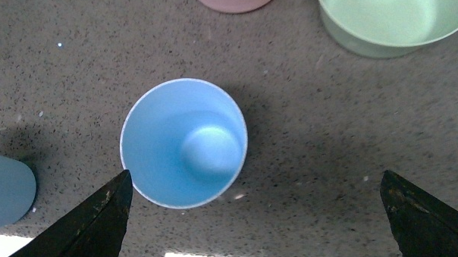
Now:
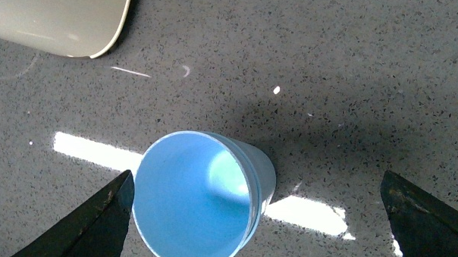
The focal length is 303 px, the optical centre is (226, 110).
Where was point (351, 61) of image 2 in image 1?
[94, 84]
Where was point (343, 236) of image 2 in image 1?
hidden
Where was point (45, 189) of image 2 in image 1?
out of view
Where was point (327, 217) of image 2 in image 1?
hidden
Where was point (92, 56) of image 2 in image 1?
out of view
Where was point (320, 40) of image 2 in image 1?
[73, 70]
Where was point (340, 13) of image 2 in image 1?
[88, 48]
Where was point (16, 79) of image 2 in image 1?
out of view
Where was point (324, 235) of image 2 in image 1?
hidden
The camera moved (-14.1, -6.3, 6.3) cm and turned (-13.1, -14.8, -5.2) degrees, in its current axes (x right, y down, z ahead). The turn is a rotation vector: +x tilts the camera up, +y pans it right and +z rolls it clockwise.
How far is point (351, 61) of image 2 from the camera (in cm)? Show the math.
Match in image 1: (94, 84)
Lens distortion: small
With the camera's turn undone = (94, 84) rotated by (13.1, 14.8, 5.2) degrees = (181, 8)
Shift in x = 181 − 351 = -170 px
Pixels from centre = 181 − 226 = -45 px
Depth = (focal length × move right − pixels from centre × move ahead) / shift = (303 × (-14.1) − (-45) × 6.3) / (-170) = (-4272.3 − (-283.5)) / (-170) = -3988.8 / (-170) = 23.5 cm
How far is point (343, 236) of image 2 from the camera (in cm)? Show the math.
Match in image 1: hidden, so can't triangulate
Depth by eye ≈ 22.4 cm
